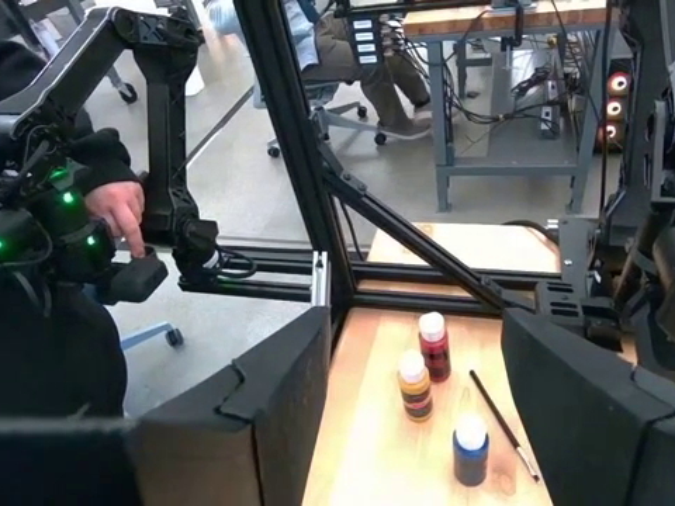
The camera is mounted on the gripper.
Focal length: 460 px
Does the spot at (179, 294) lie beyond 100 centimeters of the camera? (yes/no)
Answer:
Yes
